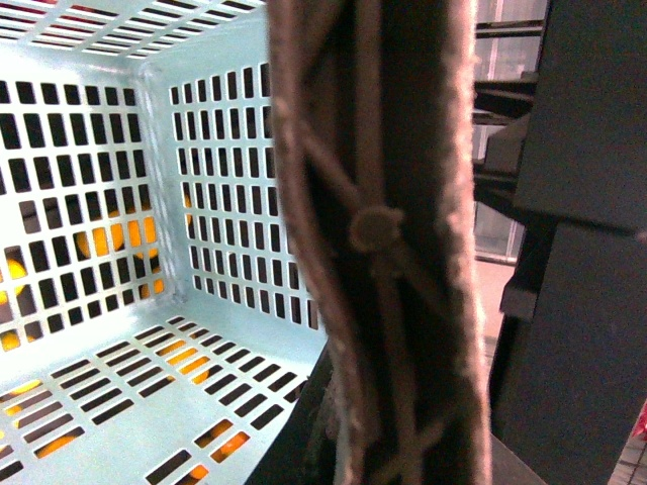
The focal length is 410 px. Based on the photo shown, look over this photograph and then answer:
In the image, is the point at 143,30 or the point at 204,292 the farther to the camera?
the point at 204,292

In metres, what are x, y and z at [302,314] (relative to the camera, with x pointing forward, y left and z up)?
(0.300, 0.015, -0.050)

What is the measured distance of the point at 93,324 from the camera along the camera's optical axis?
0.308 meters

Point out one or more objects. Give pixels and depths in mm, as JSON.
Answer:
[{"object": "basket floor", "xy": [122, 395], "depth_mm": 261}]

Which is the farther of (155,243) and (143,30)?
(155,243)

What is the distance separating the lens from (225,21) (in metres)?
0.235

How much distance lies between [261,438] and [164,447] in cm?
5.4

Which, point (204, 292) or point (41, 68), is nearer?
point (41, 68)

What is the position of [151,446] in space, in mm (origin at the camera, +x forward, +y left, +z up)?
(227, 98, -112)

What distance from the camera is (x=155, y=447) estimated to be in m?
0.226

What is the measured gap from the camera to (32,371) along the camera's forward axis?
0.908ft

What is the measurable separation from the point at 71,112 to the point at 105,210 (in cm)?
6.8

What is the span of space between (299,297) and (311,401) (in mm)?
219

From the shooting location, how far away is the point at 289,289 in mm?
300

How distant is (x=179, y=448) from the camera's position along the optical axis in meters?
0.226

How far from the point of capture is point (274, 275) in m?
0.306

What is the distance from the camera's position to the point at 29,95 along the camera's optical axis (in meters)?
0.251

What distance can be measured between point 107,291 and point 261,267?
12.2 centimetres
